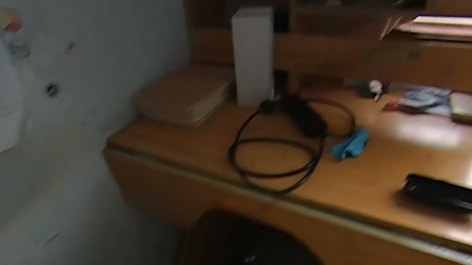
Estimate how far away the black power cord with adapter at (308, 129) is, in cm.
75.3
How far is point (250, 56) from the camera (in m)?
0.82
